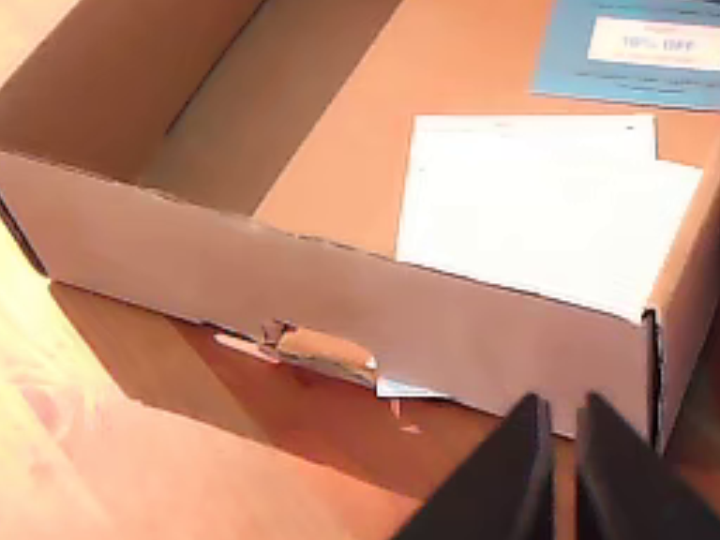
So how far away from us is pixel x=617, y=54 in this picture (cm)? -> Approximately 42.9 centimetres
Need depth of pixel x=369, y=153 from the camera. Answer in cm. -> Approximately 42.0 centimetres
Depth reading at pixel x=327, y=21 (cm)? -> Approximately 46.2 centimetres
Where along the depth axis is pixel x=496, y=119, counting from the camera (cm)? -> Approximately 41.9 centimetres
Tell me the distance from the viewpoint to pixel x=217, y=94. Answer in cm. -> Approximately 44.7 centimetres
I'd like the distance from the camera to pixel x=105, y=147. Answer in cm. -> Approximately 40.9 centimetres
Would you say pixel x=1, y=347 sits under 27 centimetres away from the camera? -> No
